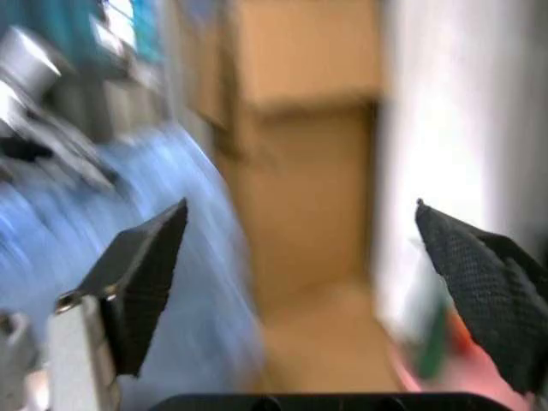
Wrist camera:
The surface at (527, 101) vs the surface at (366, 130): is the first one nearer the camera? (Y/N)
Y.
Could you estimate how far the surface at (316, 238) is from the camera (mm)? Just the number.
698
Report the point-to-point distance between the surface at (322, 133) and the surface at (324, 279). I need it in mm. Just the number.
288
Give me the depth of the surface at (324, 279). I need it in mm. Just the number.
732
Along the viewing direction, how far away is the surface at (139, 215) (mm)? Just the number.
311
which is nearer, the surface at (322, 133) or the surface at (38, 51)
surface at (38, 51)
